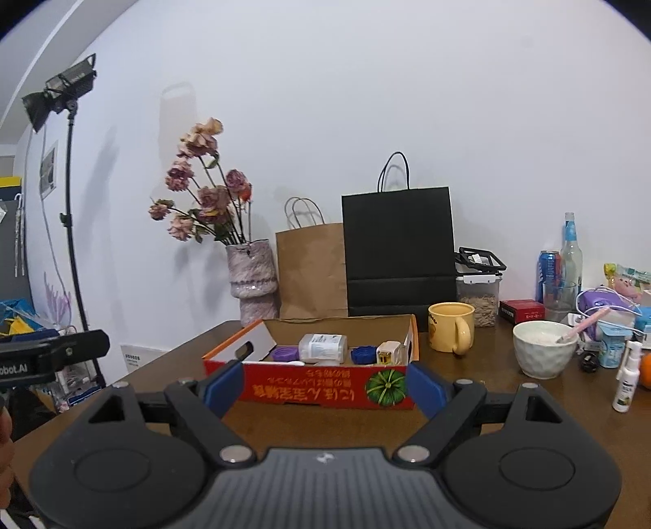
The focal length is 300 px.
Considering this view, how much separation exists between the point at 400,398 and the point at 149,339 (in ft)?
3.89

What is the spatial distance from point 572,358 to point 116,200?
5.338 feet

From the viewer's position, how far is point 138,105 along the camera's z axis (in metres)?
0.93

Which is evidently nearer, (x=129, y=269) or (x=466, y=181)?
(x=466, y=181)

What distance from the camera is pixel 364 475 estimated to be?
0.05m

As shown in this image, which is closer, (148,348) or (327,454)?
(327,454)

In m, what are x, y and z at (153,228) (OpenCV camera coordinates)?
(-0.677, -0.252, 1.023)

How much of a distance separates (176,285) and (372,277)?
0.75m

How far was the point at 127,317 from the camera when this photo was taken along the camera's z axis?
1.19m

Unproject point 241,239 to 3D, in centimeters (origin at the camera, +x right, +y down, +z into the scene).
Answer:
(-23.8, -14.9, 80.8)

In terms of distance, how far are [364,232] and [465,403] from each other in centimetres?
63.2

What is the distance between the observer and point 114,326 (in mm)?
1250

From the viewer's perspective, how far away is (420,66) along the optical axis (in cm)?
62.8

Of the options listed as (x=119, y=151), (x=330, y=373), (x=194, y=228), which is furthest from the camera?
(x=119, y=151)

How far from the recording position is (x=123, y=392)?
0.07m

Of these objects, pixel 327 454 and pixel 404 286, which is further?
pixel 404 286

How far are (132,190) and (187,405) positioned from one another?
4.293 feet

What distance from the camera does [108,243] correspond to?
3.731 ft

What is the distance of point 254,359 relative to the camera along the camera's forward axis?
1.893ft

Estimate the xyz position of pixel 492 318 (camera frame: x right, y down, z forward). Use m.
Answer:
(0.390, 0.059, 0.637)

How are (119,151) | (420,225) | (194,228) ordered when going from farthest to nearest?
(119,151)
(194,228)
(420,225)

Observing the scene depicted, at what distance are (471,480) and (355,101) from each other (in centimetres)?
87.3

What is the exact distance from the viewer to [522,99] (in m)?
0.56
